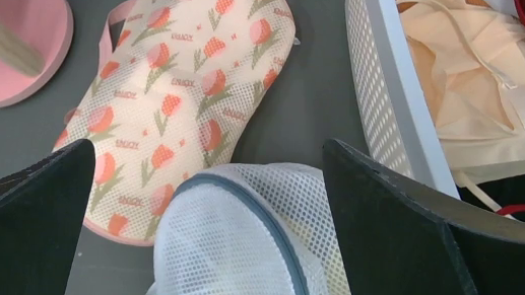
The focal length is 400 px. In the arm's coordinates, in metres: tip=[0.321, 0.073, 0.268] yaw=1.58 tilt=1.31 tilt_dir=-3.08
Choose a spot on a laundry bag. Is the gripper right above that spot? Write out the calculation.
Laundry bag: pixel (238, 252)
Where the gripper would land: (250, 206)
Error right in the image: about -0.014 m
Error up in the image: about -0.028 m
Image right, in the arm's axes = (cos(yaw), sin(yaw)) = (cos(1.58), sin(1.58)) = (-0.009, 1.000)
Image up, in the arm's axes = (-sin(yaw), cos(yaw)) = (-1.000, -0.009)
Move = error right * image right + error up * image up = -0.014 * (-0.009, 1.000) + (-0.028) * (-1.000, -0.009) = (0.028, -0.014) m
Goal = tip + move = (0.321, 0.073) + (0.028, -0.014) = (0.349, 0.059) m
Distance to move = sqrt(0.028^2 + (-0.014)^2) = 0.031 m
Lined up (within 0.02 m)? 0.031 >= 0.02, so no
